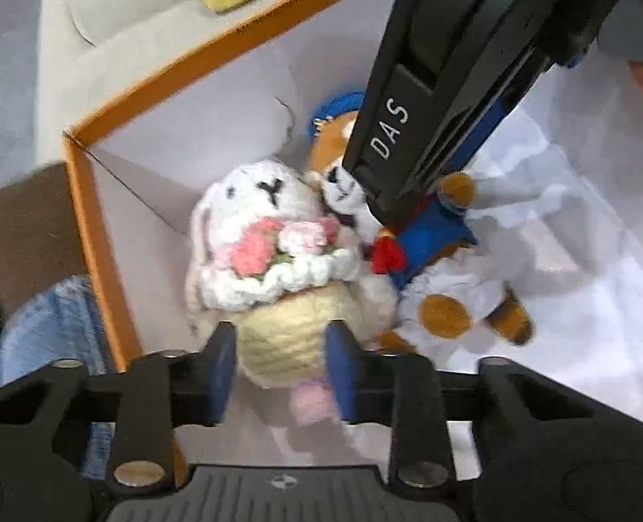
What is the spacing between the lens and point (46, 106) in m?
0.336

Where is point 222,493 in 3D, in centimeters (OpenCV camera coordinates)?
(-1.3, 3.2, 5.9)

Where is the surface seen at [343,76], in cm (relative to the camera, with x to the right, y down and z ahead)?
(1.0, -7.9, 19.3)

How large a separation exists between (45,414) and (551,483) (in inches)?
3.17

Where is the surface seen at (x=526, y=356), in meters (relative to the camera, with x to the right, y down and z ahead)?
(0.092, 0.044, 0.195)

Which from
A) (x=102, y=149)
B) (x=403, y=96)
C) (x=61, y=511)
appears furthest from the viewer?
(x=102, y=149)

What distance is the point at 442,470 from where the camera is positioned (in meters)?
0.064

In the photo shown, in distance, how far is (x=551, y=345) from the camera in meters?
0.196

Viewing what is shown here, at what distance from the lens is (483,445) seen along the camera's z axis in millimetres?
80

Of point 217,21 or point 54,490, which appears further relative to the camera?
point 217,21

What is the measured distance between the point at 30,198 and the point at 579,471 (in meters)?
0.336

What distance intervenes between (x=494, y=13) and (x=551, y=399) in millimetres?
76

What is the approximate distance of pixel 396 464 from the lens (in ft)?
0.214

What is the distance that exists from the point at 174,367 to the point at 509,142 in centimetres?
21.2

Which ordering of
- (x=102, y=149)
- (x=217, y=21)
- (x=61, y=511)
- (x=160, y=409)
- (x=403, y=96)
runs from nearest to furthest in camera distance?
(x=61, y=511) < (x=160, y=409) < (x=403, y=96) < (x=102, y=149) < (x=217, y=21)

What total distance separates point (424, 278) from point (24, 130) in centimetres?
109.2

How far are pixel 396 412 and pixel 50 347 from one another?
0.184m

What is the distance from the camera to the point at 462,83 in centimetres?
9.7

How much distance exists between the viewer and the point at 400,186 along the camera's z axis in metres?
0.133

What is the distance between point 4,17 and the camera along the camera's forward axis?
1.222 meters

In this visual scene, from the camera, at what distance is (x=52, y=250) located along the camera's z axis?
257 millimetres

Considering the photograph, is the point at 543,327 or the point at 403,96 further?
the point at 543,327

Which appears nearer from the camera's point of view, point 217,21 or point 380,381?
point 380,381
